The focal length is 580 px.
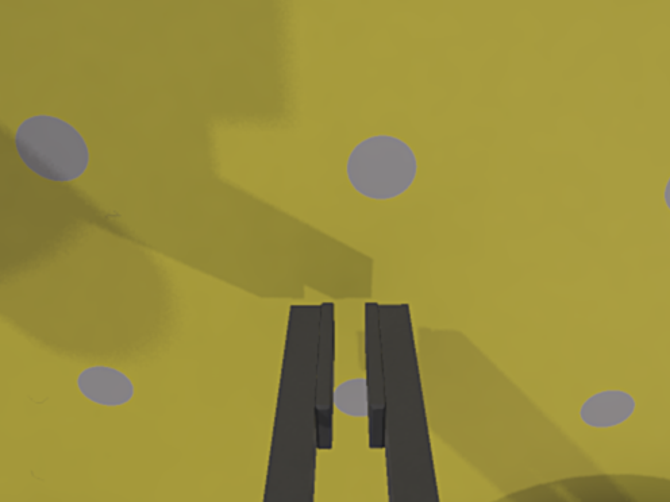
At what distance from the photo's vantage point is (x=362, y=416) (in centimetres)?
13.6

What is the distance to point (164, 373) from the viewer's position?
0.426ft

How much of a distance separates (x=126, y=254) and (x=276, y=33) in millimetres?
52

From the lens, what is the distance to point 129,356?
128mm

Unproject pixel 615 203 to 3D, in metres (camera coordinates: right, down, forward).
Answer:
(0.051, -0.009, 0.104)

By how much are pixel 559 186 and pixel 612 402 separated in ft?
0.194

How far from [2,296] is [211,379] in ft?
0.149

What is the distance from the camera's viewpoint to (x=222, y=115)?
0.320 feet

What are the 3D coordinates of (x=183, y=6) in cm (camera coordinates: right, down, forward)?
(-2.3, -3.7, 8.8)

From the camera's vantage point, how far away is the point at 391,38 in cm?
9.0

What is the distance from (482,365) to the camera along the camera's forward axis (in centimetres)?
12.6

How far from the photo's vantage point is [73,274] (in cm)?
11.6

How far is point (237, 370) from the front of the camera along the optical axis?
0.129 m

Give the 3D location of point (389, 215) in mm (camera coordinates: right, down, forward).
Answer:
(10, -7, 107)

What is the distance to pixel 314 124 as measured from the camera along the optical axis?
0.321 feet

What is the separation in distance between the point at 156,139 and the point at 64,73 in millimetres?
17
